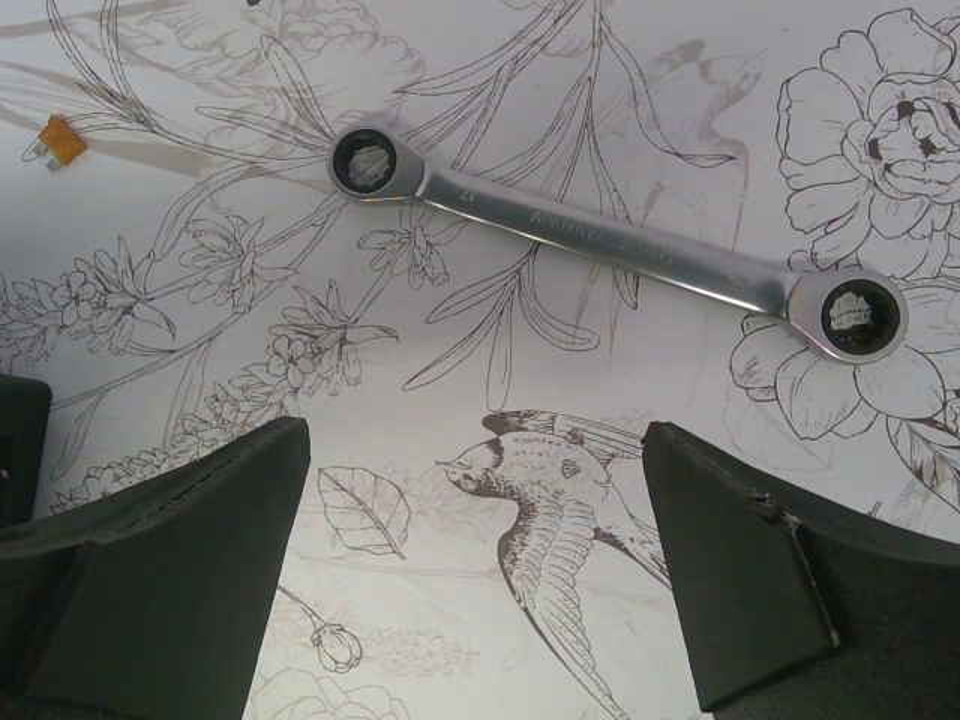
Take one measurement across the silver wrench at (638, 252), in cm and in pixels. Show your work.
Physical span ≈ 23.1 cm
Edges: (328, 161), (905, 330)
Span in the image = √((905 − 328)² + (330 − 161)²) = 601 px
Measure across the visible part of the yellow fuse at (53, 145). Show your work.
Physical span ≈ 1.8 cm
Edges: (39, 135), (73, 160)
Span in the image = √((73 − 39)² + (160 − 135)²) = 42 px
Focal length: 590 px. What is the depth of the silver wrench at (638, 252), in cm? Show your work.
Distance = focal length × physical span / span in the image = 590 × 23.1 / 601 = 22.7 cm
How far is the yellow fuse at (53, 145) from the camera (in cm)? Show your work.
Distance = focal length × physical span / span in the image = 590 × 1.8 / 42 = 25.3 cm
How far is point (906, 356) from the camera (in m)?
0.228
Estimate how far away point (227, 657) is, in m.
0.104
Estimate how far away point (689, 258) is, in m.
0.229
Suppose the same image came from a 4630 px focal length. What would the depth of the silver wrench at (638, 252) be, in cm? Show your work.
Distance = focal length × physical span / span in the image = 4630 × 23.1 / 601 = 178.0 cm
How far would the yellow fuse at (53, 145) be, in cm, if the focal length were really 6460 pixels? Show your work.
Distance = focal length × physical span / span in the image = 6460 × 1.8 / 42 = 276.9 cm
